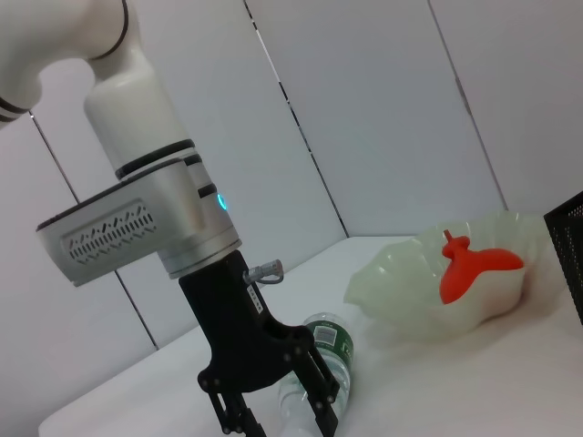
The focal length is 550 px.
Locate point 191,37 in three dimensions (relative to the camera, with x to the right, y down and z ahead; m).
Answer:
(-0.179, -0.309, 0.941)

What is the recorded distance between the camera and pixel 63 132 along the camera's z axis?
2.798 feet

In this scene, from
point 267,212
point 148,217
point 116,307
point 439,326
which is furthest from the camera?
point 267,212

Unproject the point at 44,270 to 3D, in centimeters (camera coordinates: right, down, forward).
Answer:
(-38.3, 7.7, 84.1)

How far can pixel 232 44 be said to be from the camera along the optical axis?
97.2cm

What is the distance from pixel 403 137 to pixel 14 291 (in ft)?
2.015

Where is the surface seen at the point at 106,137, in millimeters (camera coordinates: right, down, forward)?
(-128, -55, 370)

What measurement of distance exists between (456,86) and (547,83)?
0.402 ft

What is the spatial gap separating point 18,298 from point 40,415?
178 mm

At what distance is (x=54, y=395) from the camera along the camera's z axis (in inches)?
33.07

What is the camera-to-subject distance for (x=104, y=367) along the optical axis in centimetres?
87.6

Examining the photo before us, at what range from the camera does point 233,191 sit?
3.184 feet

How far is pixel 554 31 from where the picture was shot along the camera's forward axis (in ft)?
1.749

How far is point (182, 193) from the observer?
1.143 feet

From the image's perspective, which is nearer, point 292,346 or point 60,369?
point 292,346

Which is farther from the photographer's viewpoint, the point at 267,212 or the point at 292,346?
the point at 267,212

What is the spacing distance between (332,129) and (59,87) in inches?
17.14

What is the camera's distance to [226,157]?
96.6 centimetres

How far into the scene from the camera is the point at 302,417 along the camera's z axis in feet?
1.401

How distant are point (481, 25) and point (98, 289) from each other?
66.4cm

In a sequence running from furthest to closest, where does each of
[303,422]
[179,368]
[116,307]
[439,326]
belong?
[116,307], [179,368], [439,326], [303,422]

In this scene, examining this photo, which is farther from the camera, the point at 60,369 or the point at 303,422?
the point at 60,369

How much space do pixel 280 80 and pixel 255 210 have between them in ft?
0.796
